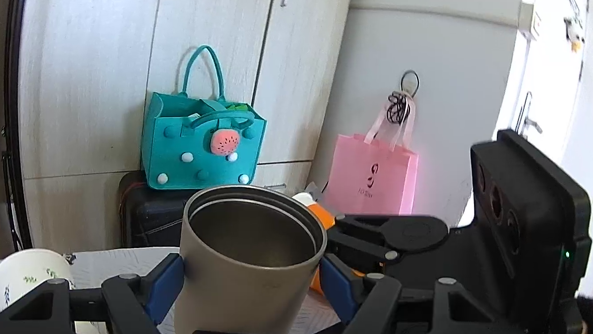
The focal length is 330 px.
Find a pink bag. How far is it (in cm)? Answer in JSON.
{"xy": [373, 174], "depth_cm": 98.1}
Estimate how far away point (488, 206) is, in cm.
13.1
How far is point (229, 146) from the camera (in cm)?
80.3
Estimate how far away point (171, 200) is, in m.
0.80
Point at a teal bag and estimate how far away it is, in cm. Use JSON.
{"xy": [213, 148], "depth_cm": 78.7}
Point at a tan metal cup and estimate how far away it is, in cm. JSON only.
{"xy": [253, 248], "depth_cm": 18.6}
